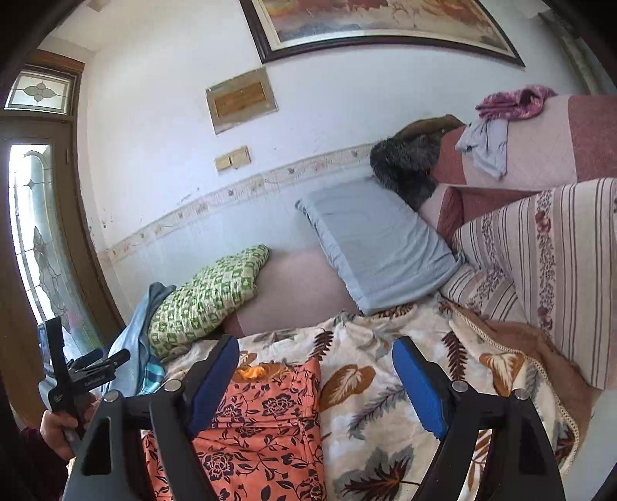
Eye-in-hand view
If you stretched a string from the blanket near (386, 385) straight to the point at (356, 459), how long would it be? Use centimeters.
Roughly 20.3 cm.
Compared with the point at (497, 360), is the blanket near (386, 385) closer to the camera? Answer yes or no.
No
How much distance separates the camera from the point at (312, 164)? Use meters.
It's 0.993 m away.
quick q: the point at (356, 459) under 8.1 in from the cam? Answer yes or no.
No
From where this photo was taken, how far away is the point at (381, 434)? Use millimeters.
It's about 331 mm away.
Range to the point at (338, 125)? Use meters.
That's 0.942 m.
